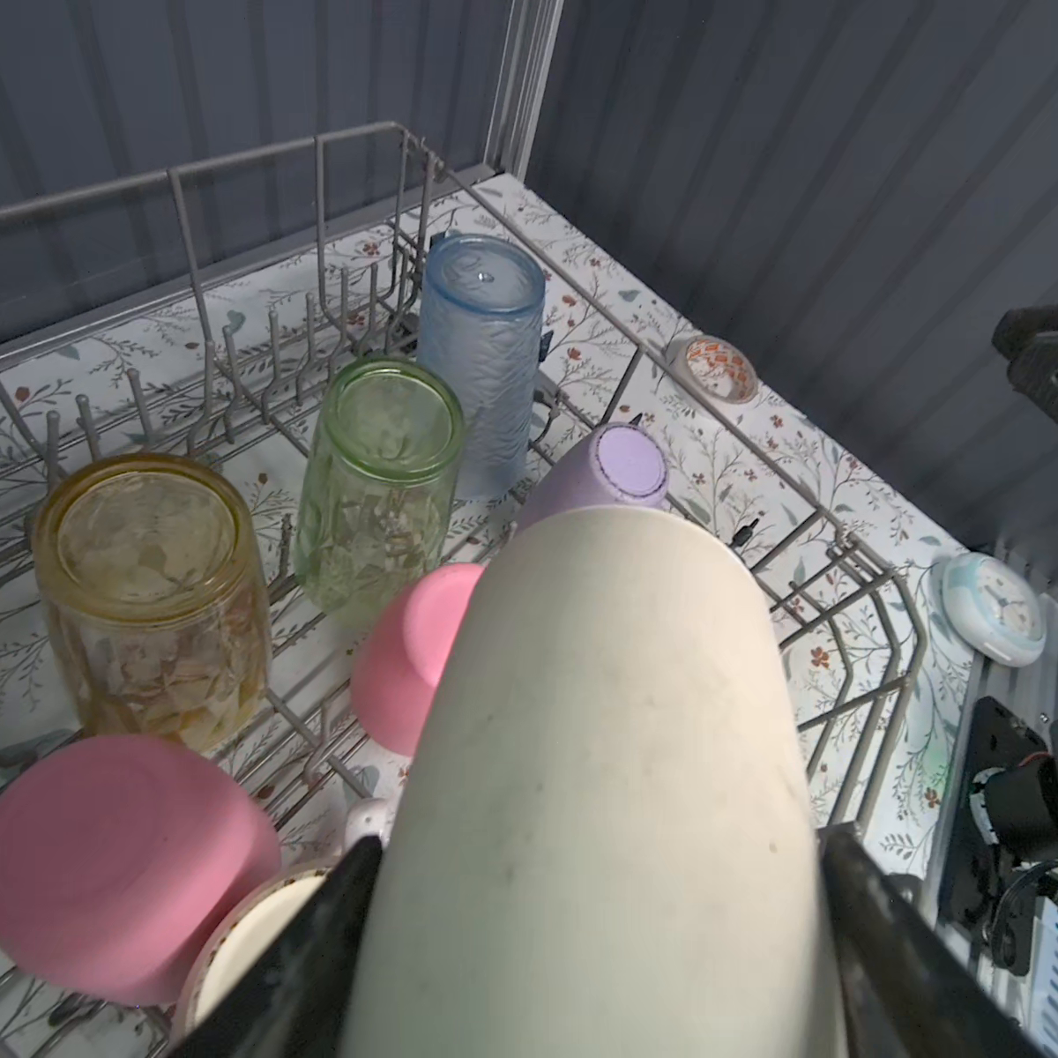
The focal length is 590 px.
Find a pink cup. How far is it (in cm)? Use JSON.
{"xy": [126, 843], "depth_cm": 18.7}
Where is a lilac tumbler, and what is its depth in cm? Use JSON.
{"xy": [614, 468], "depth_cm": 33.1}
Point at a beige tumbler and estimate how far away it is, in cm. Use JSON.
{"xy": [596, 909], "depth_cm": 6.3}
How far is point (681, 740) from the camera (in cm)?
7.9
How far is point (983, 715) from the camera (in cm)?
52.9
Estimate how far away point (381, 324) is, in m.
0.523
